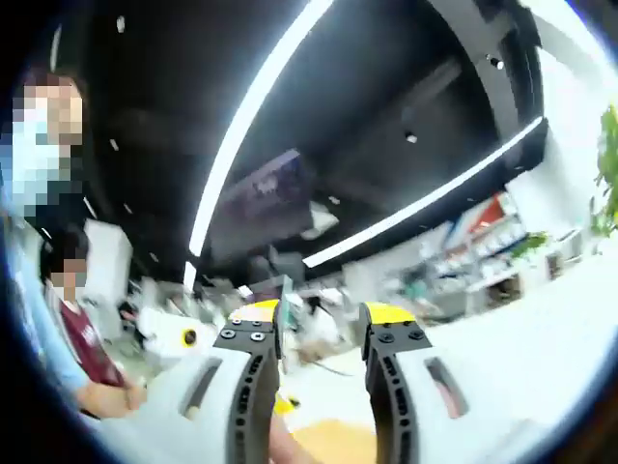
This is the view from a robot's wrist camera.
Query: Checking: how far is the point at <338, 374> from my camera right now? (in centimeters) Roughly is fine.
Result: 46
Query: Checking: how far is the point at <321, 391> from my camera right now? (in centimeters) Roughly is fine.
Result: 35
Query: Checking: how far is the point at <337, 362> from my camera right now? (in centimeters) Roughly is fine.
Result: 58
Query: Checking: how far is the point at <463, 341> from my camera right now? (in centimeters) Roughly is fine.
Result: 41
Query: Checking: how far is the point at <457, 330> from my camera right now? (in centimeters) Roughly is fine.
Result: 55
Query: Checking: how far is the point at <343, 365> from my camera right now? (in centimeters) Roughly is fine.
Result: 53
